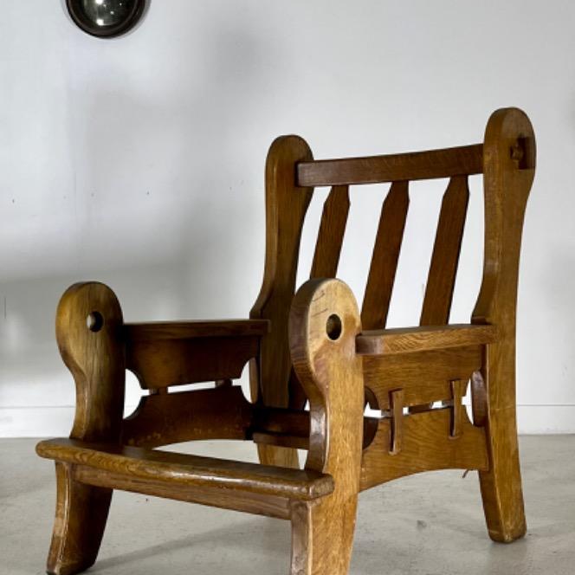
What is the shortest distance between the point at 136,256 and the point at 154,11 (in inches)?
34.5

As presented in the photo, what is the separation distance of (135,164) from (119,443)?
1.78 metres

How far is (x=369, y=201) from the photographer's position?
12.2 feet

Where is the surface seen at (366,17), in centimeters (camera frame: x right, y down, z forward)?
(27, -93, 372)

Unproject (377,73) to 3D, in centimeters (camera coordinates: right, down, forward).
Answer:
(31, -74, 372)

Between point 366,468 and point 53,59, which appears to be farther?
point 53,59

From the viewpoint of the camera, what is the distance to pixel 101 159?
150 inches

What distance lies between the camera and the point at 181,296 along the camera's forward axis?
3838 mm

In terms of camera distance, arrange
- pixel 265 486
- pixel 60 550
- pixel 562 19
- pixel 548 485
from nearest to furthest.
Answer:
1. pixel 265 486
2. pixel 60 550
3. pixel 548 485
4. pixel 562 19

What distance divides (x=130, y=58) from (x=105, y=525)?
2.01m

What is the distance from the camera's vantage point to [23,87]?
12.5ft

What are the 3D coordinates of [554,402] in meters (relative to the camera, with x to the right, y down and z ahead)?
(0.91, 0.39, 3.75)

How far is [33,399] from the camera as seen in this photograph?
388cm

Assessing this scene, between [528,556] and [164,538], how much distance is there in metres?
0.80

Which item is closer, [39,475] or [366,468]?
[366,468]

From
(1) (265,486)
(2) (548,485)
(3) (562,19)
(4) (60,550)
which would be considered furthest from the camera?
(3) (562,19)

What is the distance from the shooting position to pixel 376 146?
3742 millimetres

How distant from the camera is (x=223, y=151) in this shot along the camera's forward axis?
380cm

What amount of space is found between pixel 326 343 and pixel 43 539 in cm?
103

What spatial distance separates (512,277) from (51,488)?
4.75ft

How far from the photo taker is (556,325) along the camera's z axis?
372 centimetres

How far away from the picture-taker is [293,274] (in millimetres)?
2632

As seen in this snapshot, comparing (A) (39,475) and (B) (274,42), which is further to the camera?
(B) (274,42)
